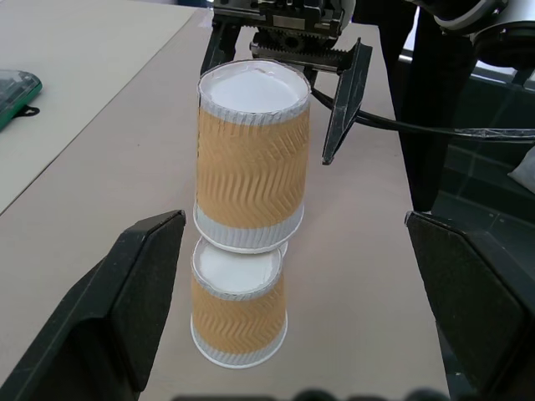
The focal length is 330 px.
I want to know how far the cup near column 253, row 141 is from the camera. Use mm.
The depth is 132 mm.

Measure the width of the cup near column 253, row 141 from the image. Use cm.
4.9 cm wide.

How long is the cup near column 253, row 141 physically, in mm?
About 93 mm, I think.

